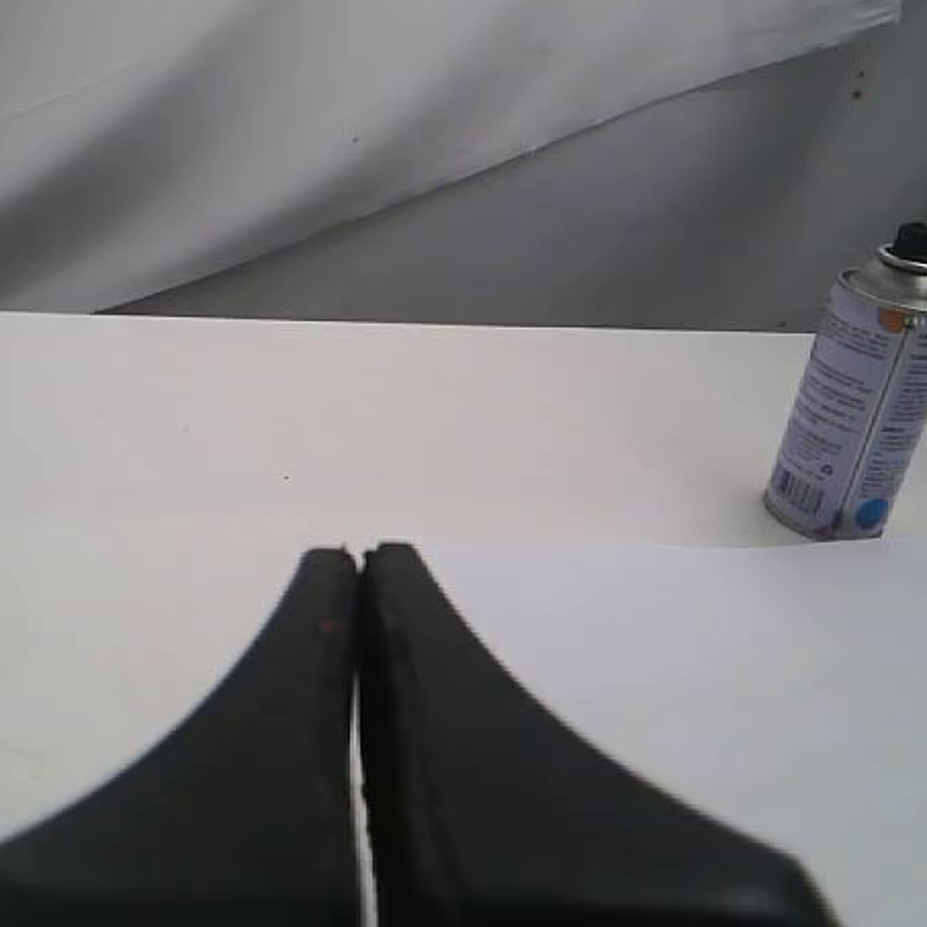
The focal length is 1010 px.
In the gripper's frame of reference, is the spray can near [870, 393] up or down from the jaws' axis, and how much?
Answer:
down 10.2 centimeters
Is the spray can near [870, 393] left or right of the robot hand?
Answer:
right
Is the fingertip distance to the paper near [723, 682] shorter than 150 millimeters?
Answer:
no
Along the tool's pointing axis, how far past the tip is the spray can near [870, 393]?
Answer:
35.9 centimeters
